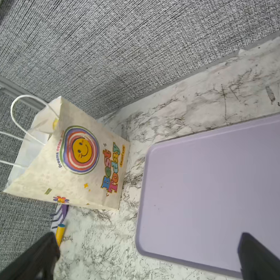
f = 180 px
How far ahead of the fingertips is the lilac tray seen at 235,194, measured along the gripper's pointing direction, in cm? approximately 21.5 cm
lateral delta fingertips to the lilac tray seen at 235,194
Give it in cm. right by 17.3 cm
